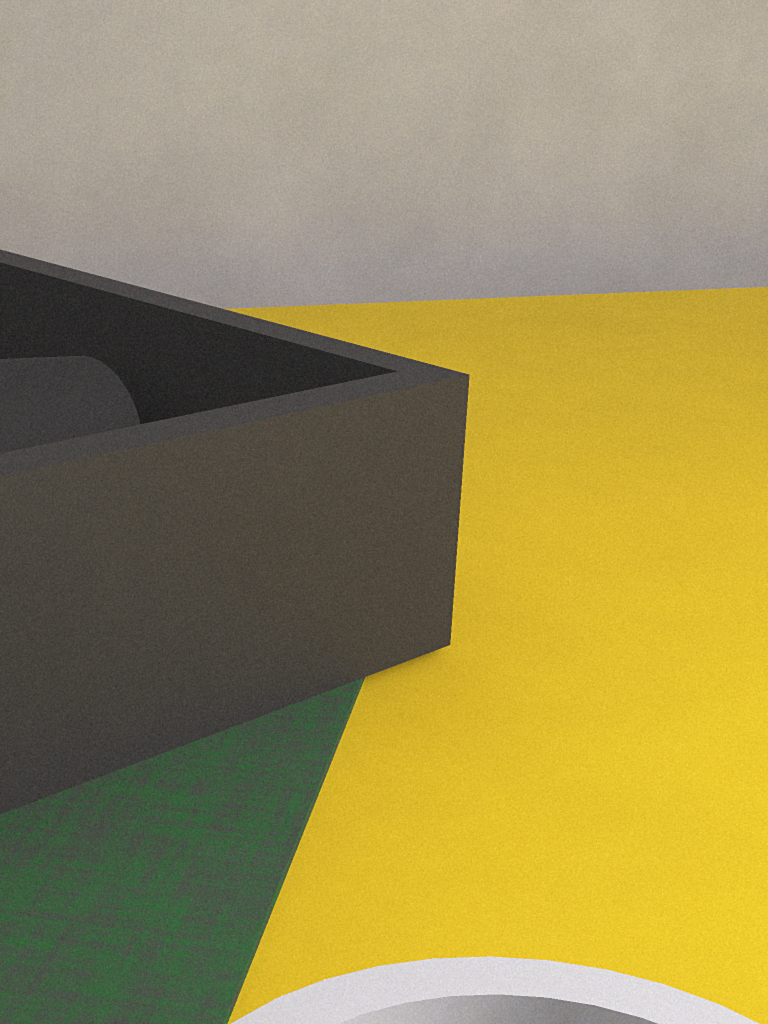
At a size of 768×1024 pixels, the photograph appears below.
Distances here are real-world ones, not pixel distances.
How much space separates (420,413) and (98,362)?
0.111 meters

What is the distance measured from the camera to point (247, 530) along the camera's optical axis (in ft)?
1.366

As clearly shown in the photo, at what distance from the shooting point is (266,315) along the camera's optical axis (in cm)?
88.1

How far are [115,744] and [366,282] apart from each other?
628 mm

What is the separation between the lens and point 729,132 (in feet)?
3.520

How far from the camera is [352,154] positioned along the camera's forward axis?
0.975 metres

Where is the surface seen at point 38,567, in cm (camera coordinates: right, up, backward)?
(-7.2, -1.1, -37.3)

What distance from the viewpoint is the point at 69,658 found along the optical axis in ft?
1.265

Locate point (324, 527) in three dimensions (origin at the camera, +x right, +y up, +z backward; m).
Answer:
(-0.014, -0.004, -0.436)

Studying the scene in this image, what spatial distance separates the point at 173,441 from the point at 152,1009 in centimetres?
12.7

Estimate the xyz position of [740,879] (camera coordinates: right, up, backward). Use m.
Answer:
(0.075, -0.077, -0.379)

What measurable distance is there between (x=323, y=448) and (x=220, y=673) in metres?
0.058

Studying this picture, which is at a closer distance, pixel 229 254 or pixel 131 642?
pixel 131 642

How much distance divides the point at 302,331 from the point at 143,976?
219 mm

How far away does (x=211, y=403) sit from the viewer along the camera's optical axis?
0.513m

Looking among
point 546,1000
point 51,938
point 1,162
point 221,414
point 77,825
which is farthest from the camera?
point 1,162

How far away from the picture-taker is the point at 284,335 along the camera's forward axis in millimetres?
493

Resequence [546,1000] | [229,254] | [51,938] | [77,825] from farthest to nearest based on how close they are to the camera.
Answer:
[229,254] → [77,825] → [51,938] → [546,1000]

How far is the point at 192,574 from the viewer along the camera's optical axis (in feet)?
1.334

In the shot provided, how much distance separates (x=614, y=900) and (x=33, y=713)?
128 millimetres

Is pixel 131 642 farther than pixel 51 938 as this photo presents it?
Yes

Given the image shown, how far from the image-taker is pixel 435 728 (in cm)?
44.2
